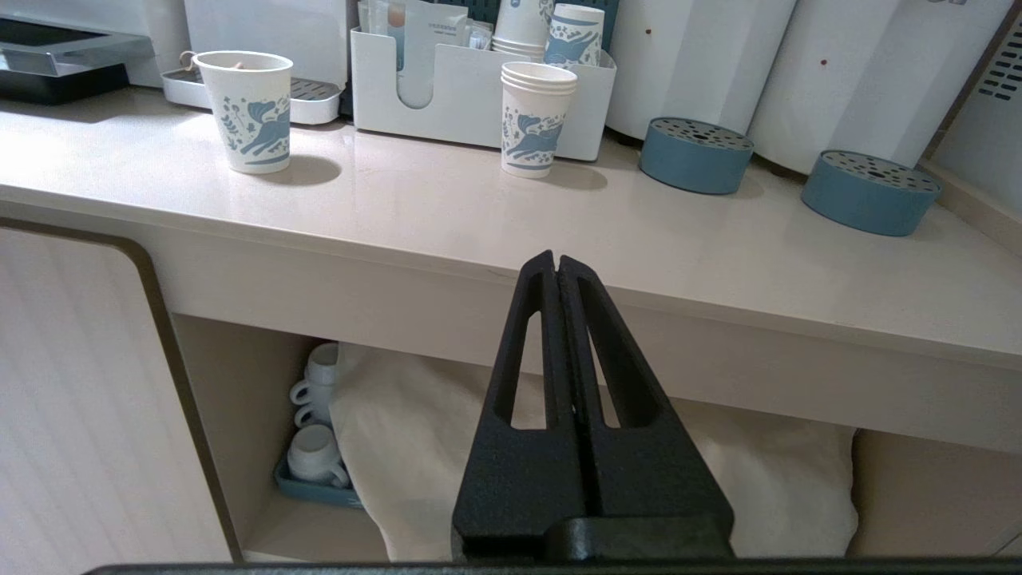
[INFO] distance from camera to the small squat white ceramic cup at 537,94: 48.9 centimeters
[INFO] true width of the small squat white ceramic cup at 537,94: 6.1 centimeters
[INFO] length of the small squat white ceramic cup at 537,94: 10.9 centimeters
